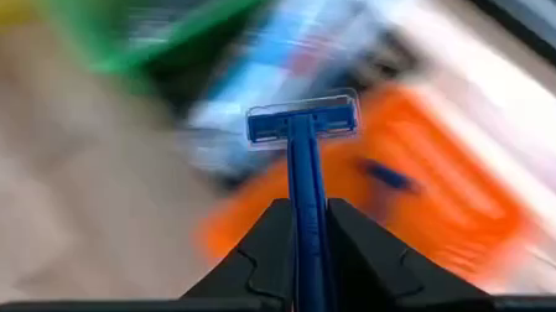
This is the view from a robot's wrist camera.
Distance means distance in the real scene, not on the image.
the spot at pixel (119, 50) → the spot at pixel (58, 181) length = 9.8 centimeters
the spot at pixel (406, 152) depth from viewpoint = 27.6 centimeters
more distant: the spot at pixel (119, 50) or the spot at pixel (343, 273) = the spot at pixel (119, 50)
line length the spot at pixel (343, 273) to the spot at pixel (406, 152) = 21.0 centimeters
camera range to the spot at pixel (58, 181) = 26.6 centimeters
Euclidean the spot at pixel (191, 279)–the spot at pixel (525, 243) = 22.8 centimeters
